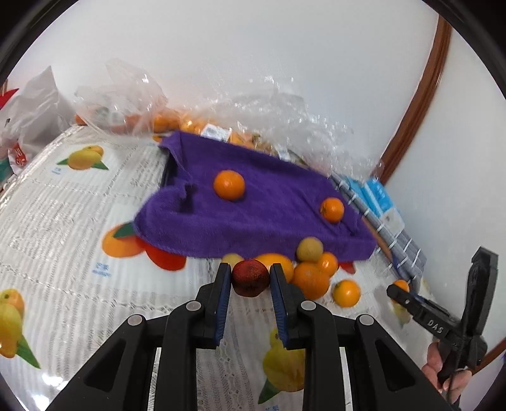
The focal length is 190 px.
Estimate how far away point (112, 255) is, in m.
0.134
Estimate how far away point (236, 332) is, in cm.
13.5
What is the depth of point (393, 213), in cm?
36.5
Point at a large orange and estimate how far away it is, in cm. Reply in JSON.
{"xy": [332, 207], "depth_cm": 30.1}
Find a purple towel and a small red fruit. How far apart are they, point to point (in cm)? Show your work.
Purple towel: at (183, 218), depth ≈ 15.1 cm
Small red fruit: at (250, 274), depth ≈ 11.7 cm
Offset across the image ≈ 6.4 cm
Depth offset = 15.1 − 11.7 = 3.4 cm
Distance = √(offset across the image² + depth offset²) = √(6.4² + 3.4²) = 7.2 cm
